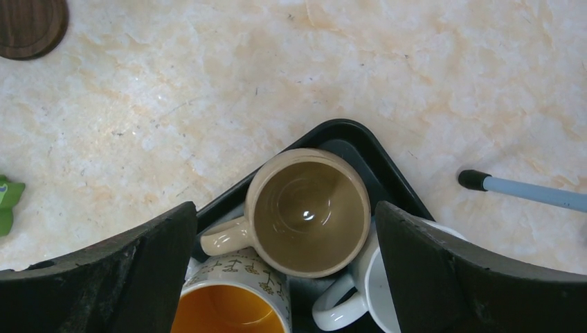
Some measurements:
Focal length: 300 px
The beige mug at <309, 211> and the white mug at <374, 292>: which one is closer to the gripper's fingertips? white mug
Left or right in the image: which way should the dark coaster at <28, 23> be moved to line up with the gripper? right
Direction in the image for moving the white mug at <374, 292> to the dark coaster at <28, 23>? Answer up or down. up
